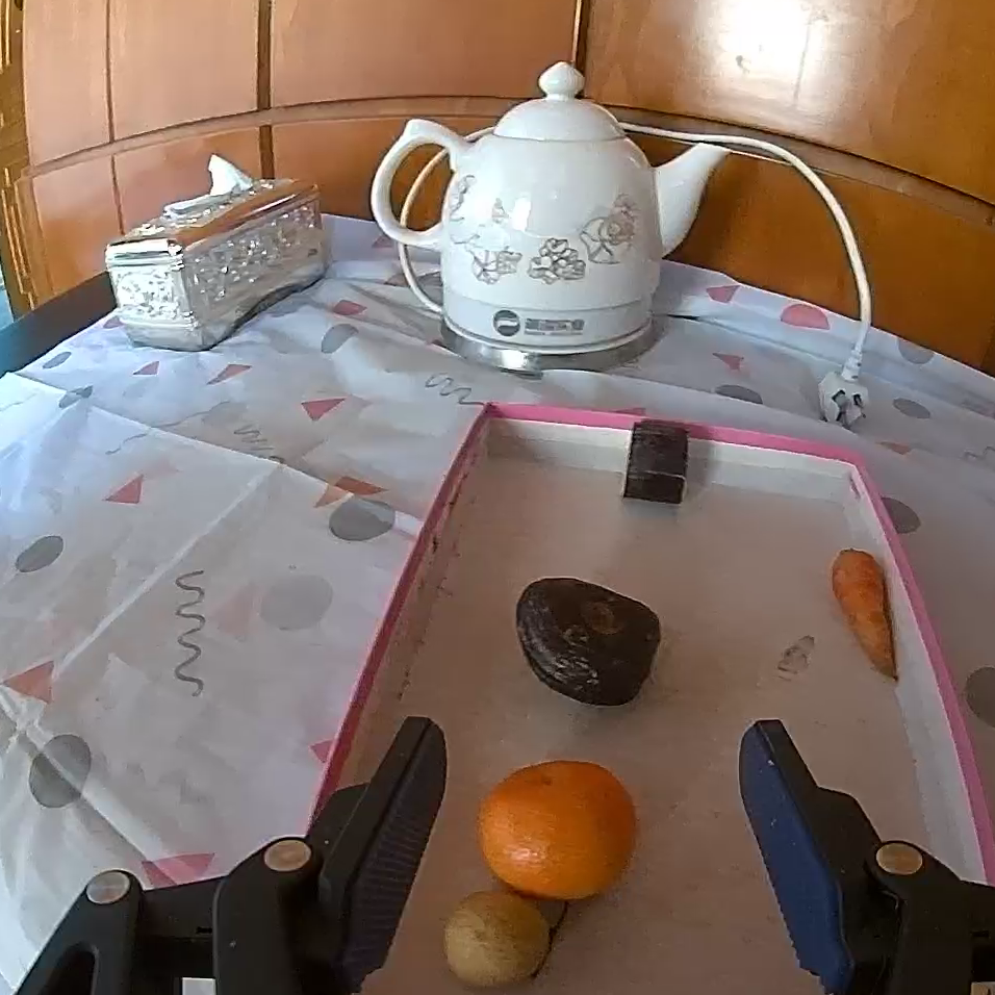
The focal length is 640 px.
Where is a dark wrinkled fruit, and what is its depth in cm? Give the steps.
Pixel: (588, 640)
Opposite edges: (515, 612), (650, 669)
Size in the image = √((650 - 515)² + (669 - 612)²) = 147 px
True size ≈ 4.5 cm
Depth = focal length · true size / size in the image = 640 · 4.5 / 147 = 19.6 cm
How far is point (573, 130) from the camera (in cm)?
31.3
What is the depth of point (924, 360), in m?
0.41
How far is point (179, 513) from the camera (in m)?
0.26
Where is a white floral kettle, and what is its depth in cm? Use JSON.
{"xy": [550, 237], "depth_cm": 32.8}
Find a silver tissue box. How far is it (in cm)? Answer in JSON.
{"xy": [217, 269], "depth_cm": 37.8}
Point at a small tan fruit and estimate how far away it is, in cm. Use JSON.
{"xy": [494, 940], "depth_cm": 12.8}
